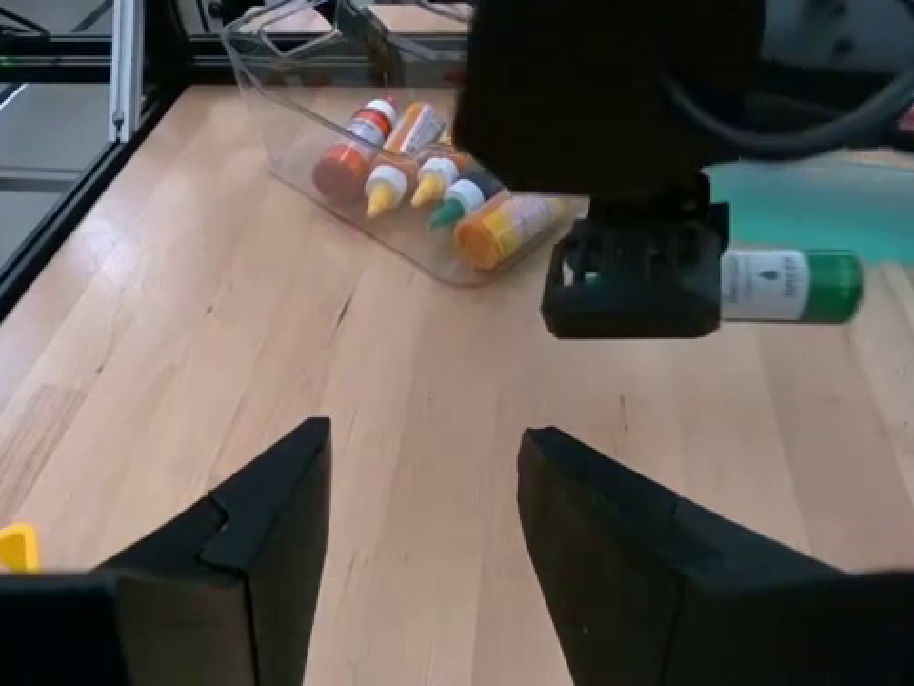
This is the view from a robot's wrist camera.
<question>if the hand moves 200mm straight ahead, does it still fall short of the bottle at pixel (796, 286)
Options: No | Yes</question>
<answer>No</answer>
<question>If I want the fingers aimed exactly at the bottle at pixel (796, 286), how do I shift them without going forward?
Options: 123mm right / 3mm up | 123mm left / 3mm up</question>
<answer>123mm right / 3mm up</answer>
